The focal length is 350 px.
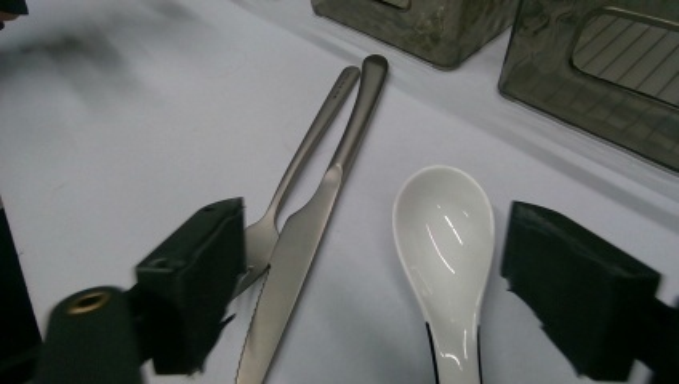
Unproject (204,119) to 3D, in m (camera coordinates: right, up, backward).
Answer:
(-0.091, 0.049, -0.235)

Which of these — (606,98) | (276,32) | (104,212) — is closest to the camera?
(606,98)

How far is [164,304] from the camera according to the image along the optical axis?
0.064 meters

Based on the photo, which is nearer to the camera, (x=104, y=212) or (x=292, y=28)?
(x=104, y=212)

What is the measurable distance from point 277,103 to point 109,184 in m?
0.115

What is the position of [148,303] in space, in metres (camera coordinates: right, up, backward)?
(-0.035, -0.021, -0.064)

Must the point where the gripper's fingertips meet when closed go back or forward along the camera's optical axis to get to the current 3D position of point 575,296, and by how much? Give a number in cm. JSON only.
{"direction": "back", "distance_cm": 4.1}

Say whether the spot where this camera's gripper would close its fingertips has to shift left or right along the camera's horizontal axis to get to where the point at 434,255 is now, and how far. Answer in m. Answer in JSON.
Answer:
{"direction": "right", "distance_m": 0.031}

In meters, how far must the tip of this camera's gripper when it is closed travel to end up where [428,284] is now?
0.048

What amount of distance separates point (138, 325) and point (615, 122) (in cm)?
20.6

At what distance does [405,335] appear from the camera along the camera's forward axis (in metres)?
0.134

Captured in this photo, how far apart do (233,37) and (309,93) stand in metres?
0.117

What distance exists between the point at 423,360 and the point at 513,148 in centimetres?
11.8

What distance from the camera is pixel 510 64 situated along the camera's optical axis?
0.629ft

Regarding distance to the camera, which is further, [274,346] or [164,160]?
[164,160]

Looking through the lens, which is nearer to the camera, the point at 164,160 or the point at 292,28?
the point at 164,160

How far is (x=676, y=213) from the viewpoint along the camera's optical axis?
14.8 cm

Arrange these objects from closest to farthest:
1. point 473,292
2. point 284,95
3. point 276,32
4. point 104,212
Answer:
1. point 473,292
2. point 104,212
3. point 284,95
4. point 276,32

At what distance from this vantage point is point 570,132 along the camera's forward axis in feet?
0.603

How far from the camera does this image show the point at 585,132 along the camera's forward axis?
182mm

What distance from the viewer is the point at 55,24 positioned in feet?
1.223

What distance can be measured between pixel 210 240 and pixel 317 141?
0.138 m

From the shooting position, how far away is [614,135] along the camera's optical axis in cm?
17.0

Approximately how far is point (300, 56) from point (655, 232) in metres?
0.234

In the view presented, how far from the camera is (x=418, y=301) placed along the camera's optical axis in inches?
5.57

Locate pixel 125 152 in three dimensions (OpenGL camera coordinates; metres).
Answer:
(-0.140, 0.026, -0.227)

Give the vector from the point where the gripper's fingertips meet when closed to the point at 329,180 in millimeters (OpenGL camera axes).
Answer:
(-14, 13, -72)
